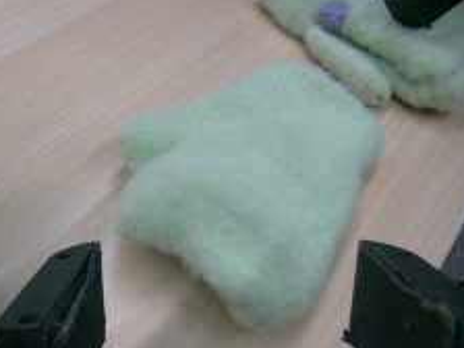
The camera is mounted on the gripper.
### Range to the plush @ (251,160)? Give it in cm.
15.2 cm.

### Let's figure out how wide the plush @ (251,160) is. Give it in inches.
3.1 in.

